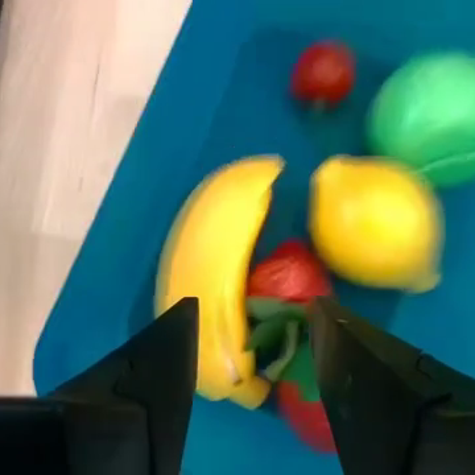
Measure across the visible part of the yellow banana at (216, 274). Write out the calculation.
True size ≈ 8.3 cm
Edge pixels: (209, 399), (223, 167)
Size in pixels = √((223 - 209)² + (399 - 167)²) = 232 px
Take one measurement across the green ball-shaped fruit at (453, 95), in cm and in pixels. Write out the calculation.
True size ≈ 4.2 cm
Edge pixels: (416, 169), (474, 56)
Size in pixels = √((474 - 416)² + (169 - 56)²) = 127 px
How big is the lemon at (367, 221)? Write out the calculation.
True size ≈ 4.7 cm
Edge pixels: (309, 216), (442, 229)
Size in pixels = √((442 - 309)² + (229 - 216)²) = 134 px
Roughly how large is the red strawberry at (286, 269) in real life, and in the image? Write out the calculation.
True size ≈ 2.6 cm
Edge pixels: (256, 266), (326, 275)
Size in pixels = √((326 - 256)² + (275 - 266)²) = 71 px
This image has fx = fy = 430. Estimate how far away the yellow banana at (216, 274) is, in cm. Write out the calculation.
Distance from the camera = focal length · true size / size in pixels = 430 · 8.3 / 232 = 15.4 cm
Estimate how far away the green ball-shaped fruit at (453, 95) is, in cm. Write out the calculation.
Distance from the camera = focal length · true size / size in pixels = 430 · 4.2 / 127 = 14.2 cm
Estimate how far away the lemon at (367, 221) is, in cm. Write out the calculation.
Distance from the camera = focal length · true size / size in pixels = 430 · 4.7 / 134 = 15.1 cm
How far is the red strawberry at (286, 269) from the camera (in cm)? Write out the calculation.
Distance from the camera = focal length · true size / size in pixels = 430 · 2.6 / 71 = 15.7 cm
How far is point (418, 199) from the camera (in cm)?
14.7
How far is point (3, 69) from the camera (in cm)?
18.8
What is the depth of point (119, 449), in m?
0.047
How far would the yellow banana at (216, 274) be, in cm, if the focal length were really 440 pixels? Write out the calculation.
Distance from the camera = focal length · true size / size in pixels = 440 · 8.3 / 232 = 15.7 cm
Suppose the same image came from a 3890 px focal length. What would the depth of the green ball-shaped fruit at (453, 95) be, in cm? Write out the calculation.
Distance from the camera = focal length · true size / size in pixels = 3890 · 4.2 / 127 = 128.6 cm
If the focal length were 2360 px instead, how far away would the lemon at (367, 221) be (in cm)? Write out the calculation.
Distance from the camera = focal length · true size / size in pixels = 2360 · 4.7 / 134 = 82.8 cm
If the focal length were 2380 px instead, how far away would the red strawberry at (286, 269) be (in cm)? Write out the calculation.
Distance from the camera = focal length · true size / size in pixels = 2380 · 2.6 / 71 = 87.2 cm
